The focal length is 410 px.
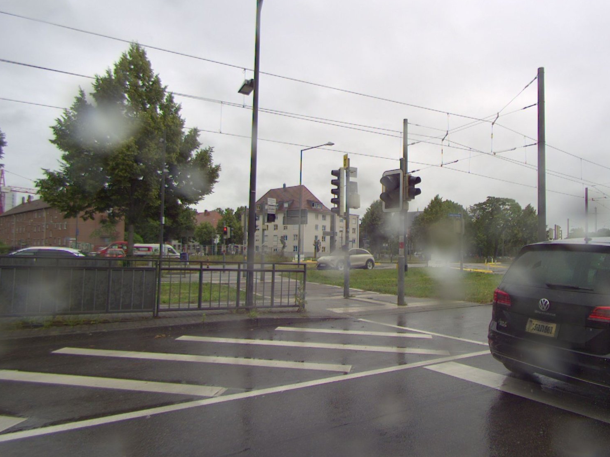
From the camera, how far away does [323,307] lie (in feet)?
28.9

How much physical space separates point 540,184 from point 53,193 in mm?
27481

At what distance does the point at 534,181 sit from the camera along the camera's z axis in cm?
1579

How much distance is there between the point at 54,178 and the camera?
2730 cm

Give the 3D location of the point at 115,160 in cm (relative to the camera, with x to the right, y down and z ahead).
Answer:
(-1162, -406, 2647)

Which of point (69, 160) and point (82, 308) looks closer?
point (82, 308)

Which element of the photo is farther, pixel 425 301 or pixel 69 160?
pixel 69 160

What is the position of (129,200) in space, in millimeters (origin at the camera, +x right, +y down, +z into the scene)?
(-12029, -1881, 29479)

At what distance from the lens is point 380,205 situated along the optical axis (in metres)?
9.87

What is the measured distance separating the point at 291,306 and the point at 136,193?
22.4 m

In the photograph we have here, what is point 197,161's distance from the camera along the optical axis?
30.6m

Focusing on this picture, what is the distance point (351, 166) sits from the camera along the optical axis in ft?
41.1

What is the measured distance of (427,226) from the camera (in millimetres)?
72302

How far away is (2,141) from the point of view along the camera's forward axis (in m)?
27.5

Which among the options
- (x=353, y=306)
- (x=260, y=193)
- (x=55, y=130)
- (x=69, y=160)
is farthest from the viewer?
(x=69, y=160)

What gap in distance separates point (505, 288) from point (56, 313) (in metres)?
6.51

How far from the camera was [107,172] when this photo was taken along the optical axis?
28641 mm

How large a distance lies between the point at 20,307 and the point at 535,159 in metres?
17.2

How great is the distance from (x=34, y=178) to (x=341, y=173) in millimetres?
23135

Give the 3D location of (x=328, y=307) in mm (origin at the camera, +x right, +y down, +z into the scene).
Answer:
(541, 1669, 8831)

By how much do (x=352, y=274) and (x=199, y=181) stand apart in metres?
15.9

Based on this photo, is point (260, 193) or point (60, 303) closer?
point (60, 303)

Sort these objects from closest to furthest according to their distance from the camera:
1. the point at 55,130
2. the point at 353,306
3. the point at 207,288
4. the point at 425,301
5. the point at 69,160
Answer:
1. the point at 353,306
2. the point at 425,301
3. the point at 207,288
4. the point at 55,130
5. the point at 69,160
